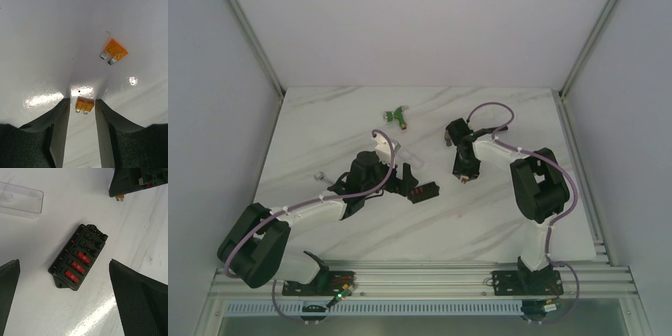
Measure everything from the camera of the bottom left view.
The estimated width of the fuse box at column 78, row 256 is 5 cm.
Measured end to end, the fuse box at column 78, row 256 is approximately 10 cm.
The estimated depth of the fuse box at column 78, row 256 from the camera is 22 cm.
